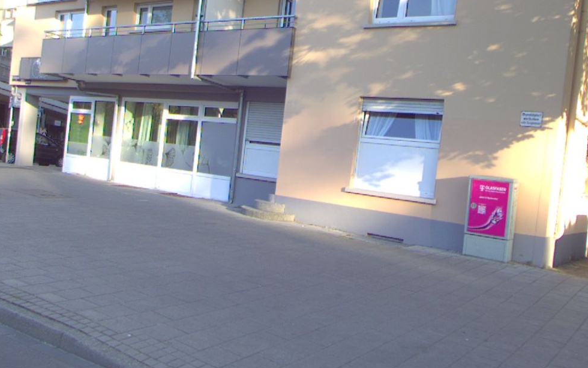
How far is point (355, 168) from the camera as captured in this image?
12002 mm

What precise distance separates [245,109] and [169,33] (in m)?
3.78

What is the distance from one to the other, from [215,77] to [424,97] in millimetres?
5711

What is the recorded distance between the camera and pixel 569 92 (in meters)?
9.91

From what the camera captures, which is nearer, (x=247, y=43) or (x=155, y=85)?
(x=247, y=43)

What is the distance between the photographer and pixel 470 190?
10129mm

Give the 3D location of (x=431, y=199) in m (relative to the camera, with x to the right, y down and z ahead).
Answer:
(2.55, 0.28, 11.04)

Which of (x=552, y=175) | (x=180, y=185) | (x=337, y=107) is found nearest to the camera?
(x=552, y=175)

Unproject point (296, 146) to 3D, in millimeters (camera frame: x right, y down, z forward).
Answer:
(48, -771, 12705)

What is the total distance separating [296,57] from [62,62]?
844 cm

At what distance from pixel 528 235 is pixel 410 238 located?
2.10 meters

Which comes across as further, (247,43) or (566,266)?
(247,43)

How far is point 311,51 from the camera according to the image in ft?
41.2

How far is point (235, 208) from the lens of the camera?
48.0ft

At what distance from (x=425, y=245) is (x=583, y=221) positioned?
389cm

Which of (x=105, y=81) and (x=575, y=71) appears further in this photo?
(x=105, y=81)

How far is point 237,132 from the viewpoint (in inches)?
604

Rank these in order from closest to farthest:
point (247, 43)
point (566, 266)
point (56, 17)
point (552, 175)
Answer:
point (552, 175) → point (566, 266) → point (247, 43) → point (56, 17)

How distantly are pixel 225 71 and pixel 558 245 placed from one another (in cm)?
788

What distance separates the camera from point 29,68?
68.9ft

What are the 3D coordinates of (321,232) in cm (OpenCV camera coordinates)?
(52, 90, 1148)

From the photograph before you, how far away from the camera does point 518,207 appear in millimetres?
10021

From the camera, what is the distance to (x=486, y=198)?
9975mm
